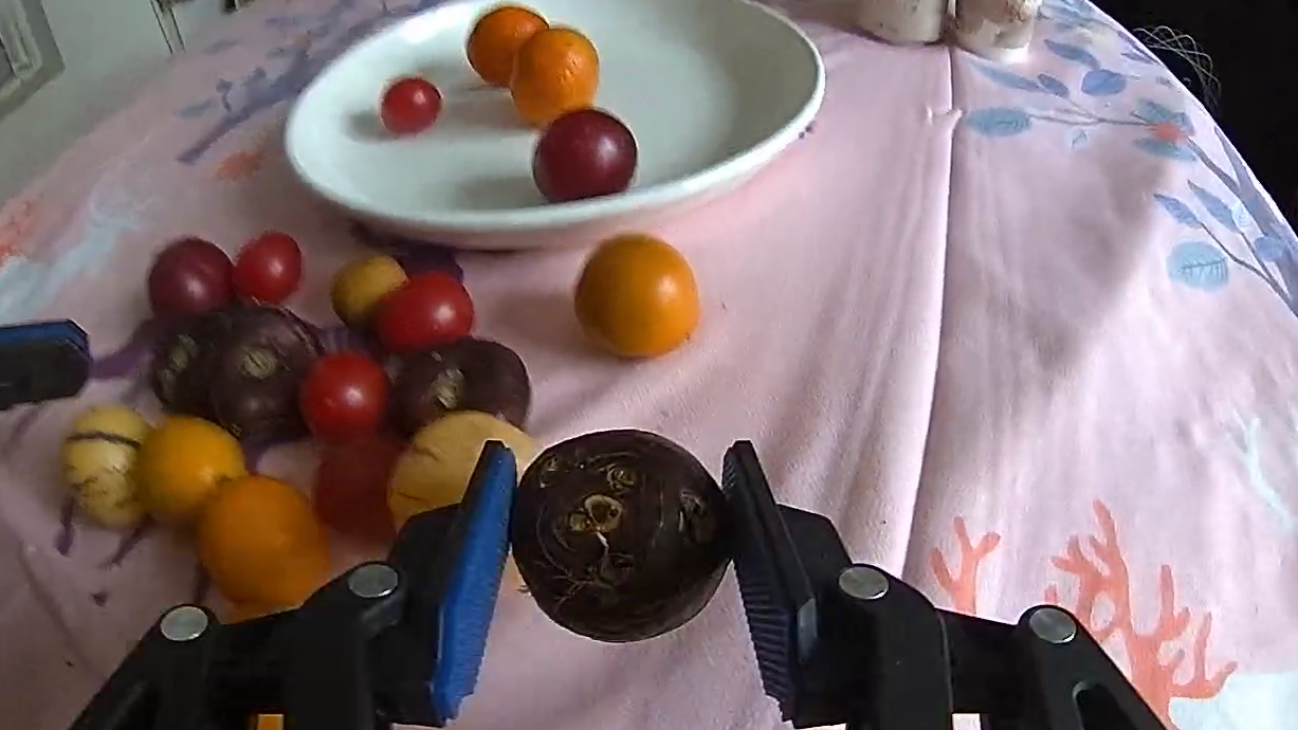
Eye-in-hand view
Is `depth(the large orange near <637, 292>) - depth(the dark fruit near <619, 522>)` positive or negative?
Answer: positive
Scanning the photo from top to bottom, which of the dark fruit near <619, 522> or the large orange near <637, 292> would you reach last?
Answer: the dark fruit
